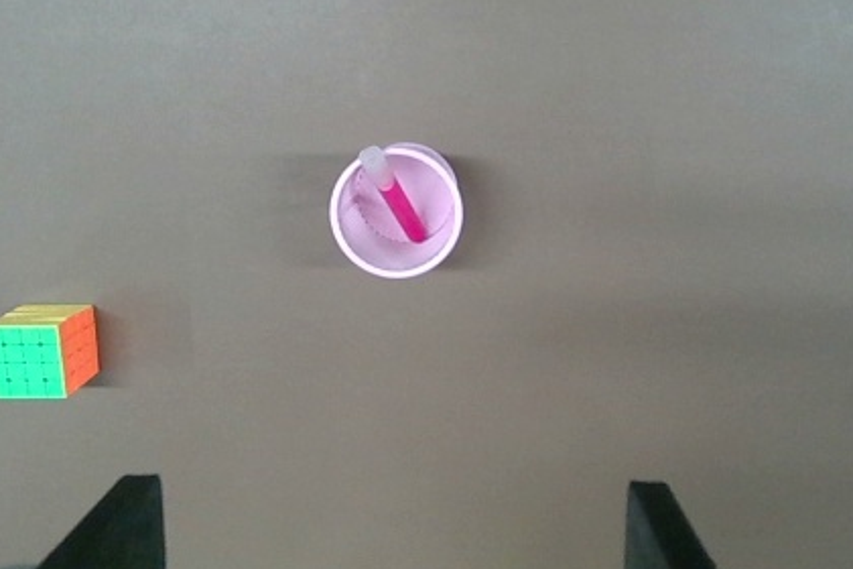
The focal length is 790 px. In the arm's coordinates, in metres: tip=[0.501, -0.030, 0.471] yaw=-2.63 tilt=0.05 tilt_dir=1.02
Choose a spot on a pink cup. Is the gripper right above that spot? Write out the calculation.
Pink cup: pixel (372, 242)
Where the gripper would land: (459, 241)
Gap right in the picture ~ -0.065 m
Gap up in the picture ~ 0.004 m
Picture right, in the arm's axes = (cos(yaw), sin(yaw)) = (cos(-2.63), sin(-2.63)) = (-0.872, -0.490)
Picture up, in the arm's axes = (-sin(yaw), cos(yaw)) = (0.490, -0.872)
Move = gap right * picture right + gap up * picture up = -0.065 * (-0.872, -0.490) + 0.004 * (0.490, -0.872) = (0.059, 0.028) m
Target = tip + move = (0.501, -0.030) + (0.059, 0.028) = (0.560, -0.002) m
Length of the move = sqrt(0.059**2 + 0.028**2) = 0.065 m
Lined up (within 0.02 m)? 0.065 >= 0.02, so no
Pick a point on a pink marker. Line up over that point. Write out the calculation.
Pink marker: pixel (372, 157)
Where the gripper would land: (459, 241)
Gap right in the picture ~ -0.054 m
Gap up in the picture ~ 0.071 m
Picture right, in the arm's axes = (cos(yaw), sin(yaw)) = (cos(-2.63), sin(-2.63)) = (-0.872, -0.490)
Picture up, in the arm's axes = (-sin(yaw), cos(yaw)) = (0.490, -0.872)
Move = gap right * picture right + gap up * picture up = -0.054 * (-0.872, -0.490) + 0.071 * (0.490, -0.872) = (0.082, -0.035) m
Target = tip + move = (0.501, -0.030) + (0.082, -0.035) = (0.583, -0.065) m
Length of the move = sqrt(0.082**2 + (-0.035)**2) = 0.089 m
Lined up already (within 0.02 m)? 0.089 >= 0.02, so no
